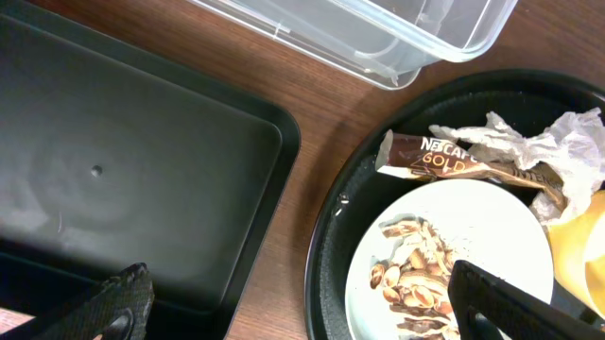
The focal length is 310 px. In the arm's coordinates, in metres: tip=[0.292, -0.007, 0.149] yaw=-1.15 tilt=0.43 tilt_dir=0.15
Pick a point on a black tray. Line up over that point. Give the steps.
Black tray: at (147, 154)
Where the gripper would land: (278, 204)
Offset right in the image ≈ -0.101 m
Offset up in the image ≈ 0.038 m
Image right, in the arm's axes = (cos(yaw), sin(yaw)) = (cos(-1.15), sin(-1.15)) = (0.408, -0.913)
Image up, in the arm's axes = (-sin(yaw), cos(yaw)) = (0.913, 0.408)
Move = offset right * image right + offset up * image up = -0.101 * (0.408, -0.913) + 0.038 * (0.913, 0.408) = (-0.007, 0.108) m
Target = tip + move = (0.292, -0.007) + (-0.007, 0.108) = (0.285, 0.101) m
Length of the move = sqrt((-0.007)^2 + 0.108^2) = 0.108 m
Lined up before moving (within 0.02 m)? 0.108 >= 0.02, so no
